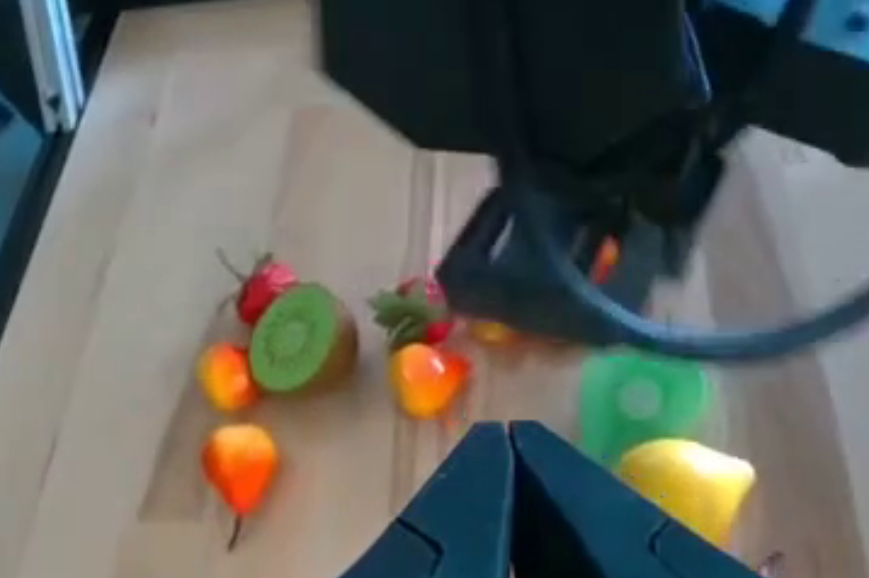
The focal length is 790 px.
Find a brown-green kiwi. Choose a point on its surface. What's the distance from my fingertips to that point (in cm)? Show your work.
Where the fingertips would meet: at (518, 447), depth ≈ 10.9 cm
Brown-green kiwi: at (307, 329), depth ≈ 34.3 cm
Ahead = object depth − fingertip depth = 34.3 − 10.9 = 23.4 cm
Right of the fingertips ≈ -7.0 cm
Down from the fingertips ≈ -1.2 cm
Distance = √(ahead² + right² + down²) = √(23.4² + (-7.0)² + (-1.2)²) = 24.5 cm
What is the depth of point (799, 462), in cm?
31.5
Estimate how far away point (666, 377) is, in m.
0.31
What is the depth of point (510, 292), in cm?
19.9
